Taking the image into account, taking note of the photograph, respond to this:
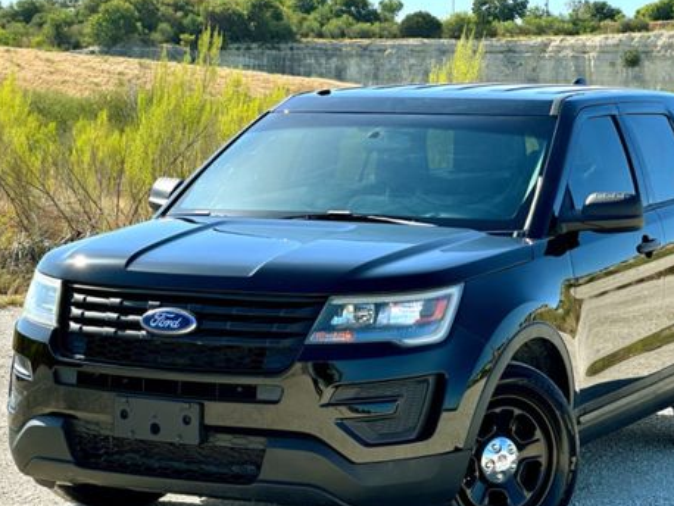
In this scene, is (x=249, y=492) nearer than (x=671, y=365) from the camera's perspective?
Yes

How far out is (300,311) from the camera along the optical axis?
5.20 meters

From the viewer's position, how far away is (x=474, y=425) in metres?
5.38

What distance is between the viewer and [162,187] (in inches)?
272

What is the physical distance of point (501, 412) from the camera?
5730 mm

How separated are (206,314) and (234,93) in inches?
550

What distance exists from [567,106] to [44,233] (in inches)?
404

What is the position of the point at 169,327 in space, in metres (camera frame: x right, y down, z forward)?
(-0.57, 0.25, 5.25)

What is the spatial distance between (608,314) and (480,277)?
1.15 metres

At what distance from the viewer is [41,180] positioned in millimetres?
16273

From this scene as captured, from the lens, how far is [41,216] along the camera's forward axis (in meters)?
16.4

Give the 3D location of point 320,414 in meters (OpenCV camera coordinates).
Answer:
(-0.06, 0.54, 5.13)

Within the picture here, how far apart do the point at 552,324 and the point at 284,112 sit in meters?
1.90

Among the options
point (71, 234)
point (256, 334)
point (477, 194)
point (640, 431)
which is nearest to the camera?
point (256, 334)

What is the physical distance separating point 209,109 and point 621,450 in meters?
10.6

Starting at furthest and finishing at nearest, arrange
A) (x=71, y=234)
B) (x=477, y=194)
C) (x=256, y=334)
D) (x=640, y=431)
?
1. (x=71, y=234)
2. (x=640, y=431)
3. (x=477, y=194)
4. (x=256, y=334)

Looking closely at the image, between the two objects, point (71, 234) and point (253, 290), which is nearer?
point (253, 290)

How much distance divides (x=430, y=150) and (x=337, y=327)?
1.59 m

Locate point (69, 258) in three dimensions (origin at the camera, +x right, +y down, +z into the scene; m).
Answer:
(-0.99, 0.02, 5.68)

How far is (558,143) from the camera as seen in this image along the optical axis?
6454 millimetres

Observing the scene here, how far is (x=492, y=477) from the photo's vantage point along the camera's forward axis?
5710 mm

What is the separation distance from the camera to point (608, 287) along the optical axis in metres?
6.44

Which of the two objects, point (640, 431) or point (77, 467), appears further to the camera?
point (640, 431)
